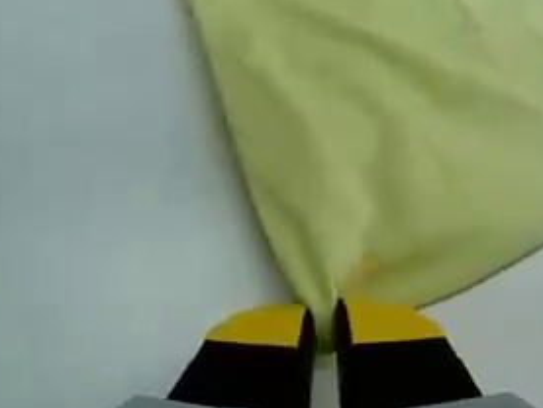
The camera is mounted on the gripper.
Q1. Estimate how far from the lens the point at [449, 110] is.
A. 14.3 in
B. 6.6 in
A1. B. 6.6 in

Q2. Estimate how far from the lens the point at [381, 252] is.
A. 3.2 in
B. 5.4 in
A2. B. 5.4 in

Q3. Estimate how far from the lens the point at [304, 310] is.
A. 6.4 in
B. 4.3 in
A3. B. 4.3 in

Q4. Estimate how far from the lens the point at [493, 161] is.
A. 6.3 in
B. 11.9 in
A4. A. 6.3 in

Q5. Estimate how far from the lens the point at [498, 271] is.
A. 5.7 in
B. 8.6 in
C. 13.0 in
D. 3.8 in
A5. A. 5.7 in

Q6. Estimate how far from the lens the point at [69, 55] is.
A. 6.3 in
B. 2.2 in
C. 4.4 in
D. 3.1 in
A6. A. 6.3 in

